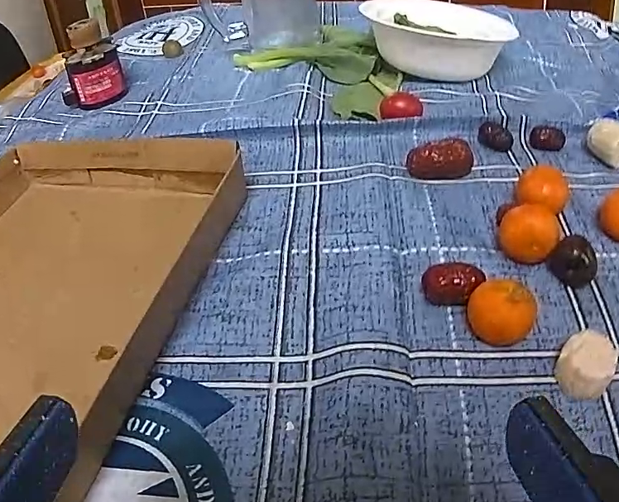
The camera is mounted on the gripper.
* **the surface at column 467, row 428 depth estimate:** 20cm
* **range to the surface at column 565, row 496:** 8cm
* **depth reading for the surface at column 190, row 270:** 25cm
